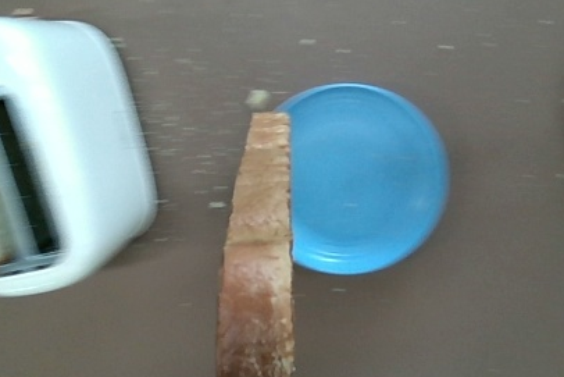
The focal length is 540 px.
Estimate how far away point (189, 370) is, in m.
0.636
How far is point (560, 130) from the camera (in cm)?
53.9
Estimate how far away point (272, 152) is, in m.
0.203
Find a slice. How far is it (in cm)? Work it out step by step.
Pixel: (257, 270)
Endpoints: (222, 265), (292, 265)
Size in pixels = 292 − 222 = 70 px
Real size ≈ 1.9 cm
Distance = focal length × real size ÷ size in pixels = 540 × 1.9 ÷ 70 = 14.7 cm
